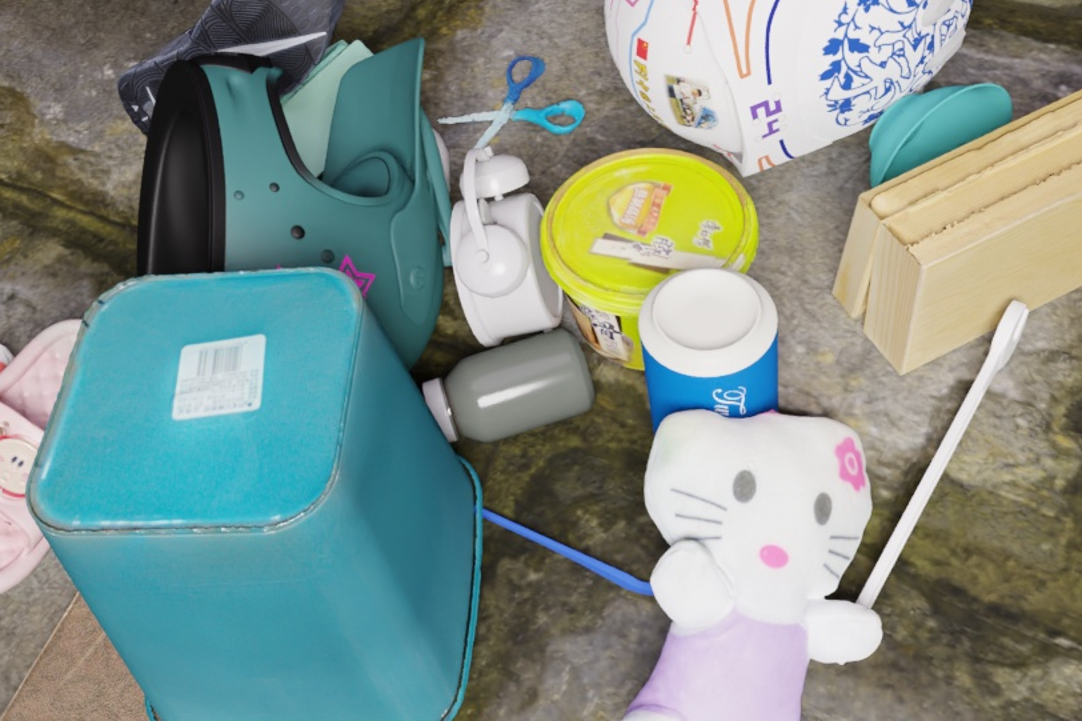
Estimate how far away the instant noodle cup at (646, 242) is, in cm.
84.7
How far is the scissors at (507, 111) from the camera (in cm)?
104.8
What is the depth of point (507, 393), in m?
0.792
